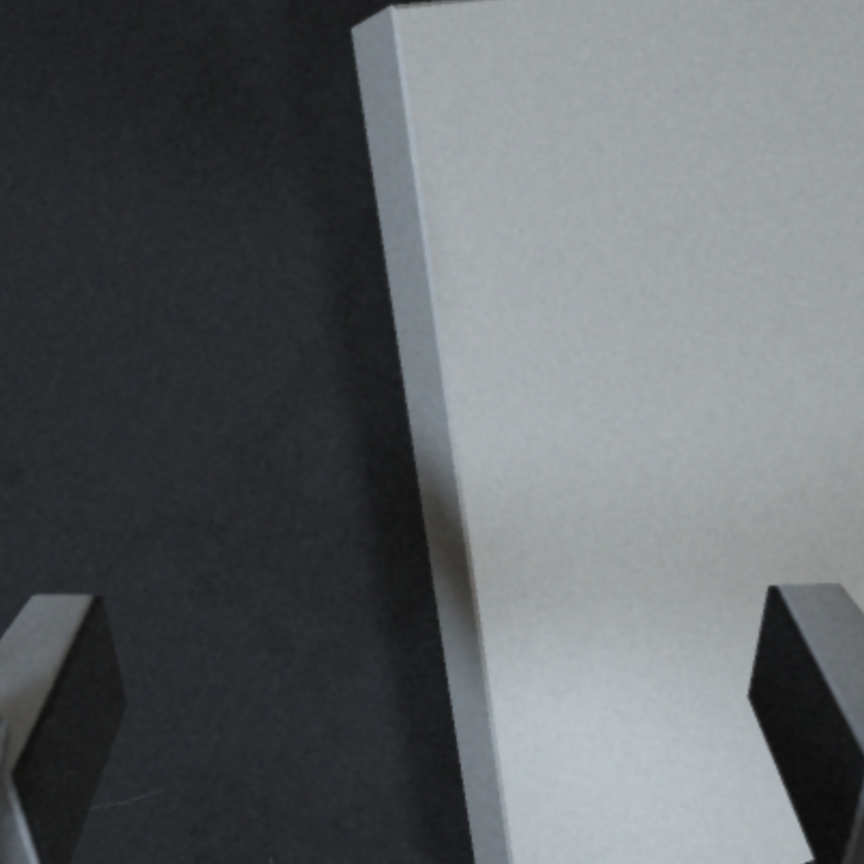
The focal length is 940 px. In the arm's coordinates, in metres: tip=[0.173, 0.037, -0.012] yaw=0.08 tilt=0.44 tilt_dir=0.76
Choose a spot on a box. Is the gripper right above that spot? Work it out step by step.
Box: pixel (740, 369)
Going straight down, the gripper lands at: (318, 499)
Offset right in the image ≈ 0.085 m
Offset up in the image ≈ 0.025 m
Image right, in the arm's axes = (cos(yaw), sin(yaw)) = (cos(0.08), sin(0.08)) = (0.997, 0.080)
Image up, in the arm's axes = (-sin(yaw), cos(yaw)) = (-0.080, 0.997)
Move = offset right * image right + offset up * image up = 0.085 * (0.997, 0.080) + 0.025 * (-0.080, 0.997) = (0.083, 0.032) m
Goal = tip + move = (0.173, 0.037) + (0.083, 0.032) = (0.256, 0.069) m
Length of the move = sqrt(0.083^2 + 0.032^2) = 0.089 m
Lined up (within 0.02 m)? 0.089 >= 0.02, so no
